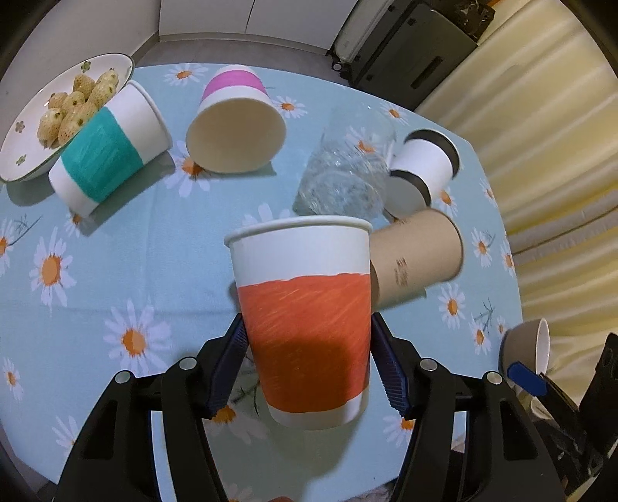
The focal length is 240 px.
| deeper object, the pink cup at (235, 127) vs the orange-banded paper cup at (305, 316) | the pink cup |
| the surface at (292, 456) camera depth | 137 mm |
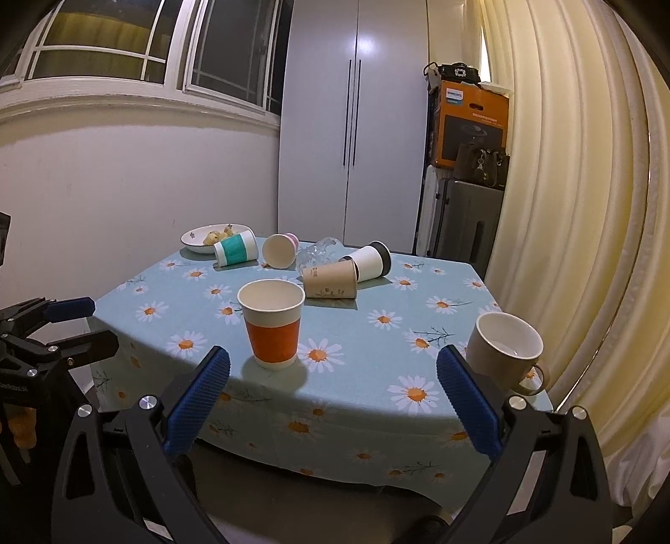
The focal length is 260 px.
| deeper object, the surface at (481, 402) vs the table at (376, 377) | the table at (376, 377) |
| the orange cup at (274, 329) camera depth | 256 mm |
